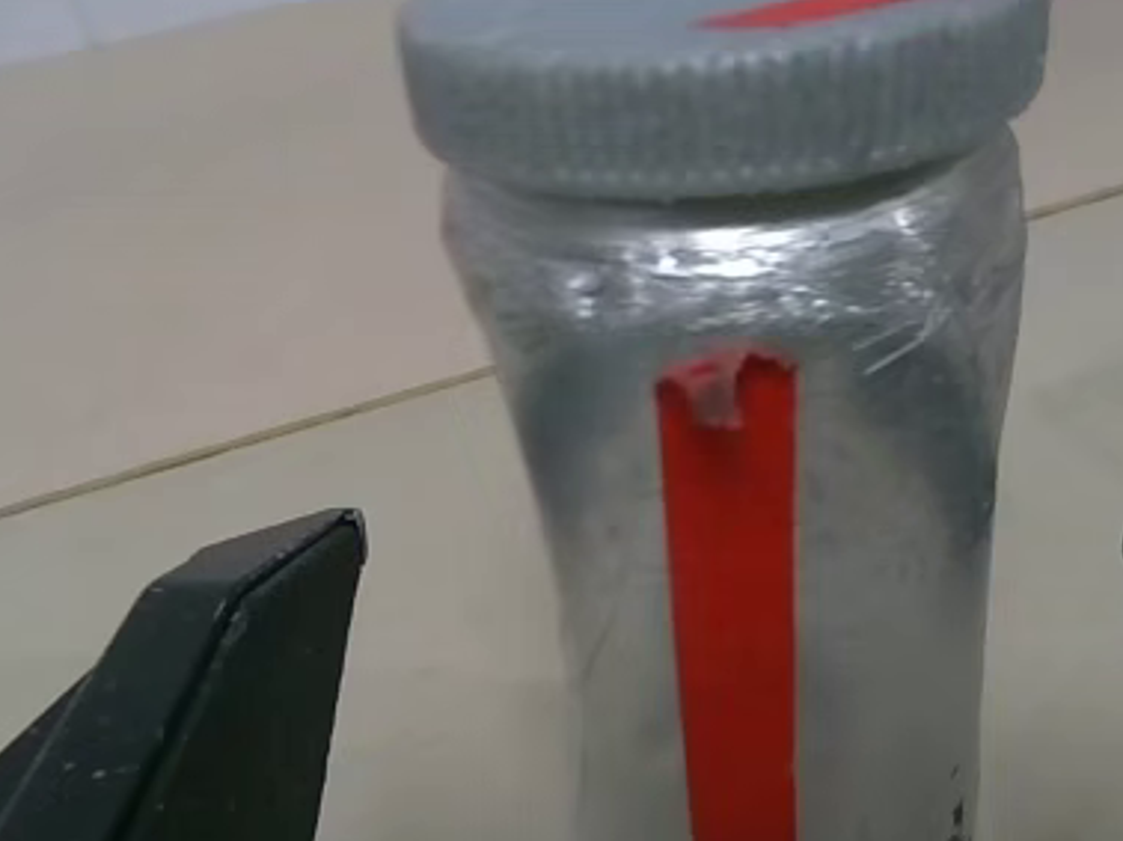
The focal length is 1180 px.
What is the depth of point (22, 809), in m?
0.061
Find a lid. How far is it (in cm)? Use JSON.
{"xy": [702, 49], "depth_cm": 7.1}
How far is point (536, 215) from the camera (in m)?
0.081
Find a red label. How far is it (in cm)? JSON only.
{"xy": [729, 411], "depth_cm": 8.2}
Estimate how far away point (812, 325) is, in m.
0.078
